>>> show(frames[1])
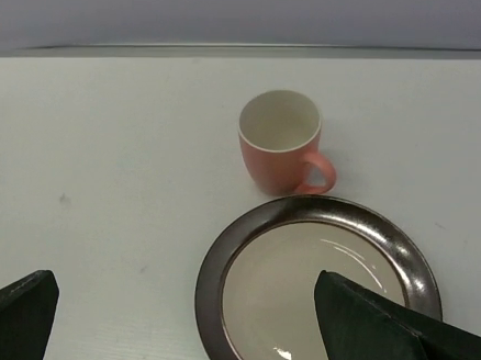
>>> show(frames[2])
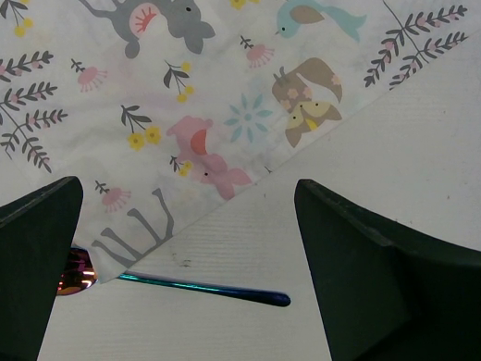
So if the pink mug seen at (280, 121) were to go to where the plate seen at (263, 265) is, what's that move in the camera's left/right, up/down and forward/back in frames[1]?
left 18 millimetres, down 153 millimetres, back 3 millimetres
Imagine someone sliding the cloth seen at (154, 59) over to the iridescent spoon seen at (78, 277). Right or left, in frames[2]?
left
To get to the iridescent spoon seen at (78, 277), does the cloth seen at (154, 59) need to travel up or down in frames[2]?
down
